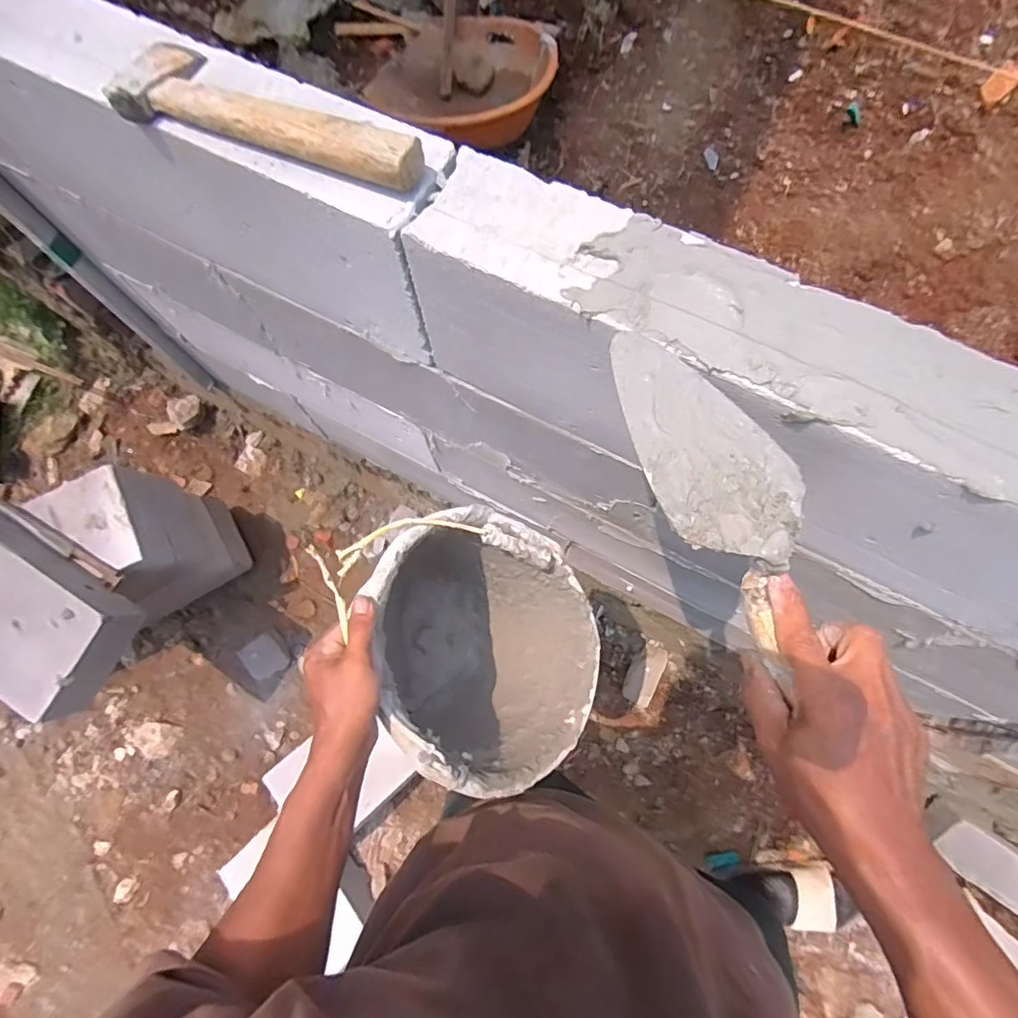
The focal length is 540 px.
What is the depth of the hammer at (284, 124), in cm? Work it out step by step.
Edge pixels: (116, 75), (424, 156)
True size parallel to the image plane ≈ 25.5 cm
Size in pixels = √((424 - 116)² + (156 - 75)²) = 318 px
Depth = focal length · true size / size in pixels = 540 · 25.5 / 318 = 43.3 cm
